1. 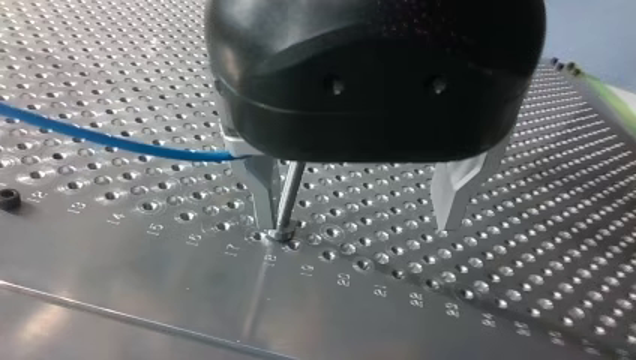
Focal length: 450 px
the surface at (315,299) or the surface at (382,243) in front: The surface at (315,299).
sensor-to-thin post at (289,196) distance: 240 millimetres.
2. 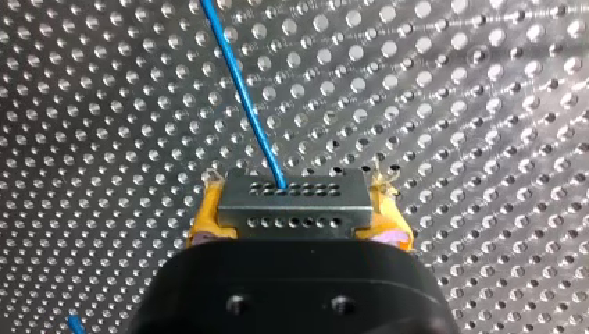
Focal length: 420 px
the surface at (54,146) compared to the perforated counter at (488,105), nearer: The perforated counter at (488,105).
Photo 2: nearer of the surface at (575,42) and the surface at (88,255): The surface at (575,42).
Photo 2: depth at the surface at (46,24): 309 millimetres.
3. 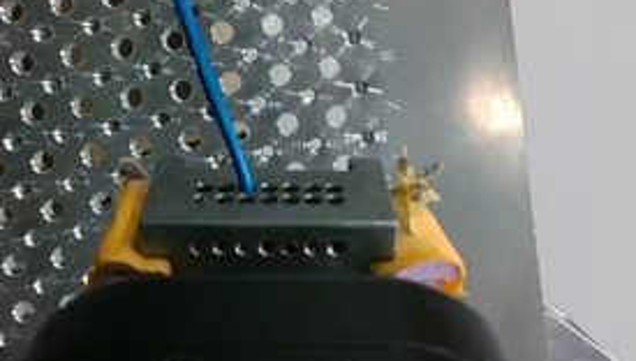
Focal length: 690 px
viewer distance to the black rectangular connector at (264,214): 116 millimetres.
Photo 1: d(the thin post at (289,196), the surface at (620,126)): 532 millimetres.
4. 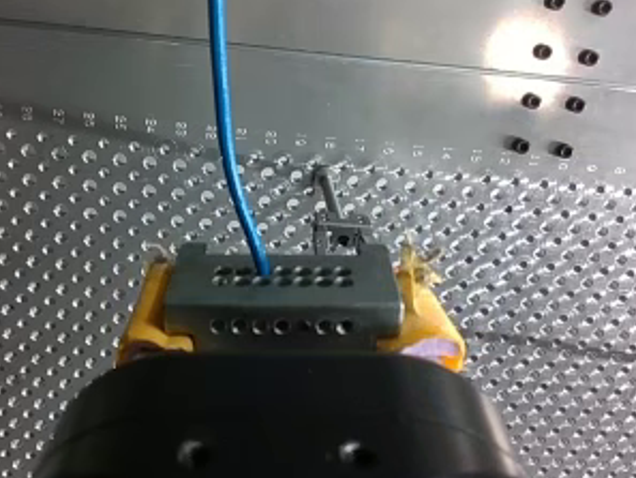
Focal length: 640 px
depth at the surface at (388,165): 465 millimetres.
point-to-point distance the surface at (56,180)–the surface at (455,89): 287 millimetres.
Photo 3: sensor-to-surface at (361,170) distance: 129 millimetres.
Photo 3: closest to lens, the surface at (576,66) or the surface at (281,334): The surface at (281,334).
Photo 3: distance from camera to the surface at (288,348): 78 millimetres.
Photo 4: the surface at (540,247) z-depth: 492 millimetres.
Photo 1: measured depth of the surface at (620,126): 583 millimetres.
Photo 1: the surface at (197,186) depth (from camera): 268 millimetres.
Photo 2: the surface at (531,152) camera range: 259 millimetres.
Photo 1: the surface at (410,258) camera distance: 268 millimetres.
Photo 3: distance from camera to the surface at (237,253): 116 millimetres.
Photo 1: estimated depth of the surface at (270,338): 200 millimetres.
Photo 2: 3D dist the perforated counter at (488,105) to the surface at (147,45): 229 millimetres.
